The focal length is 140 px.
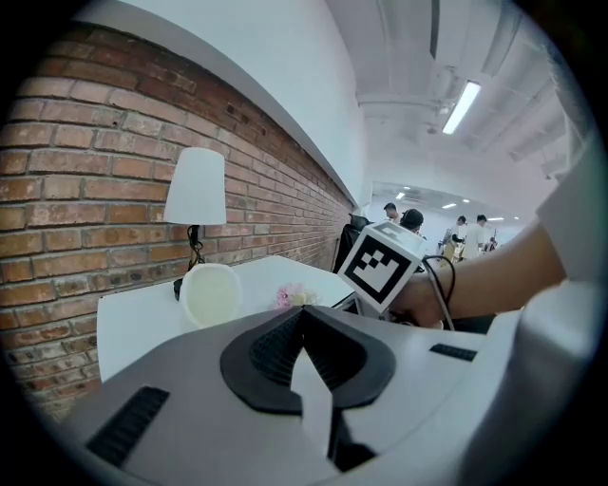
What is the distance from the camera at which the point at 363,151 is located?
2.40m

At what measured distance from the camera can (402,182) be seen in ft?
9.25

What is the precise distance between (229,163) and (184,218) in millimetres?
324

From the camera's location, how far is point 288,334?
3.35 inches

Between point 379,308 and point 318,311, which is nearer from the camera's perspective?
point 318,311

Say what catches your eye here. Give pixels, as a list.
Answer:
- vase (210, 294)

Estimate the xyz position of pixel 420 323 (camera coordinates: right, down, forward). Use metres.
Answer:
(0.125, 0.089, 0.114)

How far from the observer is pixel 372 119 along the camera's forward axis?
2186 mm

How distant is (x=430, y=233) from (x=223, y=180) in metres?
5.31

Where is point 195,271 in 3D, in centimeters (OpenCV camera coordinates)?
(-9.2, 2.8, 10.4)

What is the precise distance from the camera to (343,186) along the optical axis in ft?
5.15

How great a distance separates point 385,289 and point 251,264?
0.62m

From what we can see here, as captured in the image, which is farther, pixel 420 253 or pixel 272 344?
pixel 420 253

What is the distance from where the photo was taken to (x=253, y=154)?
1.795 feet

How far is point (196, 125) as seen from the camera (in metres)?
0.31

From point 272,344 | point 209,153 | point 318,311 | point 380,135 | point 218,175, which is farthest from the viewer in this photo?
point 380,135

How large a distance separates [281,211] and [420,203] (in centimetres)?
508.4

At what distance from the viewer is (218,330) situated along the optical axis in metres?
0.07
